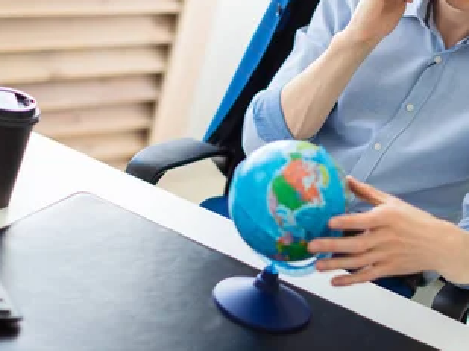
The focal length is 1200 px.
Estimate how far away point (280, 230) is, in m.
1.30
